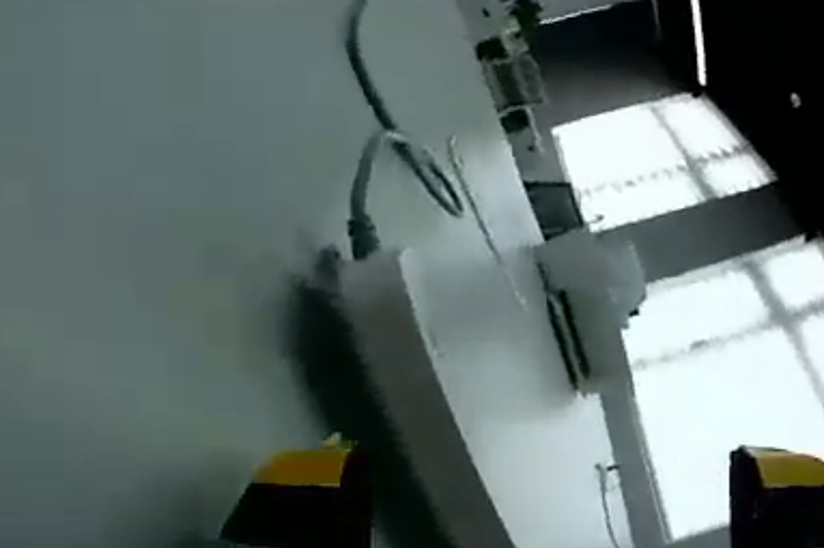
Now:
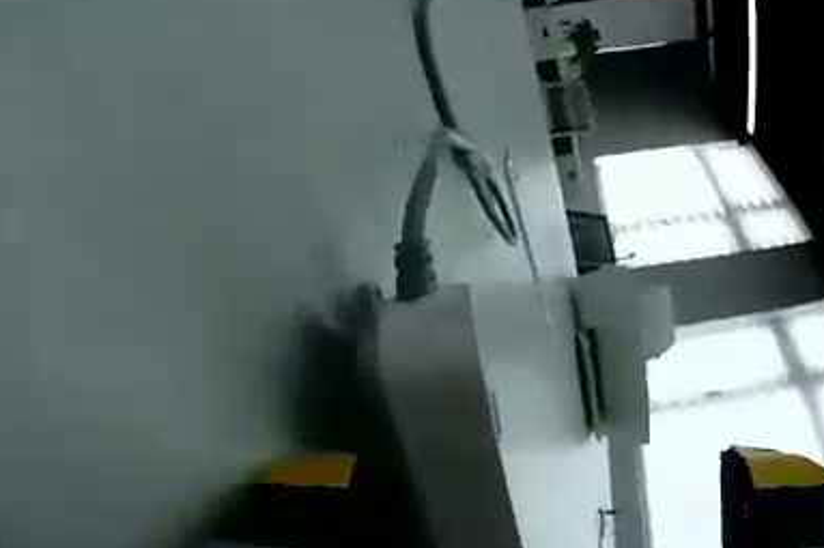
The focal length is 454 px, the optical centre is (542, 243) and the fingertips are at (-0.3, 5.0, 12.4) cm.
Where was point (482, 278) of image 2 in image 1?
[439, 255]
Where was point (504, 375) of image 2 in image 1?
[471, 355]
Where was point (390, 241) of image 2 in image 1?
[343, 217]
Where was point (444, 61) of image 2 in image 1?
[378, 72]
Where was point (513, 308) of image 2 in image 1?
[475, 286]
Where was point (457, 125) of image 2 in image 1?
[395, 126]
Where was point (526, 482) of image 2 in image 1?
[514, 451]
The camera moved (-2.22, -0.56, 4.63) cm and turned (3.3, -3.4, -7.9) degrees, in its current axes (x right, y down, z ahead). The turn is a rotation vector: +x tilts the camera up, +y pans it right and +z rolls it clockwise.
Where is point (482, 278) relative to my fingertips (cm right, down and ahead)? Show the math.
Match in image 1: (439, 255)
Lens distortion: too large to triangulate
Depth ≈ 29.6 cm
Right of the camera = (x − centre x) × depth ÷ focal length = (482 − 542) × 29.6 ÷ 454 = -3.9 cm
Down from the camera = (y − centre y) × depth ÷ focal length = (278 − 243) × 29.6 ÷ 454 = 2.3 cm
Offset = (right, down, depth) − fingertips = (-3.9, 2.3, 29.6) − (-0.3, 5.0, 12.4) = (-3.6, -2.7, 17.2) cm
Is that point where the fingertips would close? no
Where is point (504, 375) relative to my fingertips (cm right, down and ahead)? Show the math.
Match in image 1: (471, 355)
Lens distortion: small
Corrected for the turn = (471, 355) rotated by (-3.3, 3.4, 7.9) degrees = (481, 373)
Parallax in x = 481 − 504 = -23 px
Pixels from centre = 481 − 542 = -61 px
Depth = (focal length × move right − pixels from centre × move ahead) ÷ parallax = (454 × (-2.22) − (-61) × 4.63) ÷ (-23) = (-1007.88 − (-282.43)) ÷ (-23) = -725.45 ÷ (-23) = 31.5 cm
Right of the camera ≈ -2.7 cm
Down from the camera ≈ 9.4 cm
Offset = (right, down, depth) − fingertips = (-2.7, 9.4, 31.5) − (-0.3, 5.0, 12.4) = (-2.4, 4.4, 19.1) cm
Is that point where the fingertips would close? no
